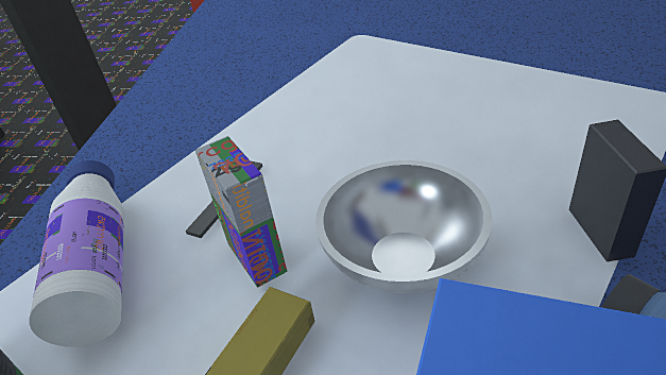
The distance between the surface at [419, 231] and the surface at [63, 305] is 20 cm.
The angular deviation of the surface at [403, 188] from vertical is 33°.
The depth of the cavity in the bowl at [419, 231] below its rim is 3 cm.
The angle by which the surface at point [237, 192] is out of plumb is 1°.
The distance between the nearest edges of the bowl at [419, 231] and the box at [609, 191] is 6 cm.
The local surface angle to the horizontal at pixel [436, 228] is 38°.
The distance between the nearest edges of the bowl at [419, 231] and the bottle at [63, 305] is 11 cm.
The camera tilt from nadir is 50°.
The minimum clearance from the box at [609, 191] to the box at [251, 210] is 17 cm.
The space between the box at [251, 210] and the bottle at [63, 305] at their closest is 6 cm.
